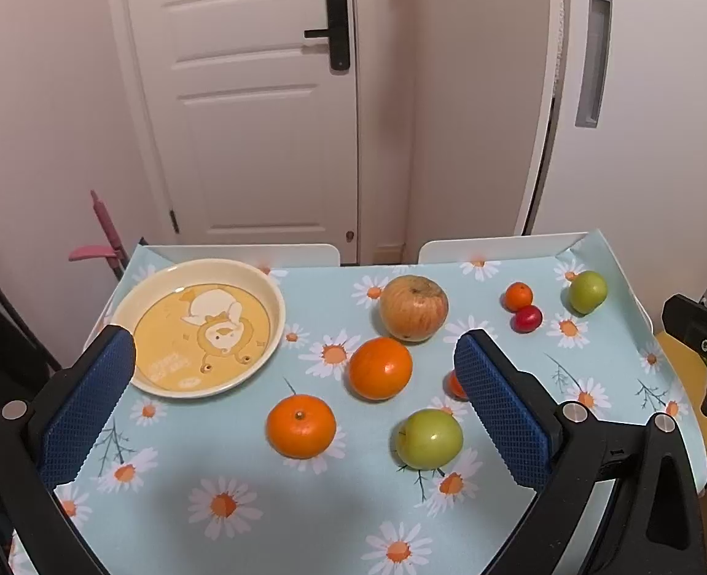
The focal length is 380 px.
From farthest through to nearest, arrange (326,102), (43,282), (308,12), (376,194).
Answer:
1. (376,194)
2. (326,102)
3. (308,12)
4. (43,282)

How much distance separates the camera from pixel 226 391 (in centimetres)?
35.5

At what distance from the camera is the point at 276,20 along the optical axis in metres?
0.93

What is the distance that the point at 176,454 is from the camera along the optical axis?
0.978ft

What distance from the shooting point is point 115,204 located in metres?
1.04

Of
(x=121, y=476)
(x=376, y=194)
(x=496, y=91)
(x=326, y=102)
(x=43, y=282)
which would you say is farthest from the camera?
(x=376, y=194)

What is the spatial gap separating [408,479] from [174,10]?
4.300 ft

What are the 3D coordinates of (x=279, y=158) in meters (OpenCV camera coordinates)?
(-0.257, -0.453, 1.266)

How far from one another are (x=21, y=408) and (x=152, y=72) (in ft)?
4.35

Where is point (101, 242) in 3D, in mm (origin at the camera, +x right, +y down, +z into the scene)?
(-772, -113, 978)

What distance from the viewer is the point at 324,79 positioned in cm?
107.6

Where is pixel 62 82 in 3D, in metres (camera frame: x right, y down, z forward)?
(-0.770, -0.521, 0.673)

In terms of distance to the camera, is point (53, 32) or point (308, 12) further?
point (308, 12)

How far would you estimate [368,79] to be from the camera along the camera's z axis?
1085 millimetres

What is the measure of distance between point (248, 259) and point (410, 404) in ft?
0.89

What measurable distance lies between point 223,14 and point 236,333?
1043 mm

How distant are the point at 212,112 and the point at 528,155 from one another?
1051mm

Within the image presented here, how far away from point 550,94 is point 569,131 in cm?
7.0

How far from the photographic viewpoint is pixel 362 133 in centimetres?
121.9

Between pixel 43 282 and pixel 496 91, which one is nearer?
pixel 496 91

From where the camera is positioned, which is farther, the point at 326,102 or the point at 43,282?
the point at 326,102

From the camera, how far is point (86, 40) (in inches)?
28.31

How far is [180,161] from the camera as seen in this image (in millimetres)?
1232
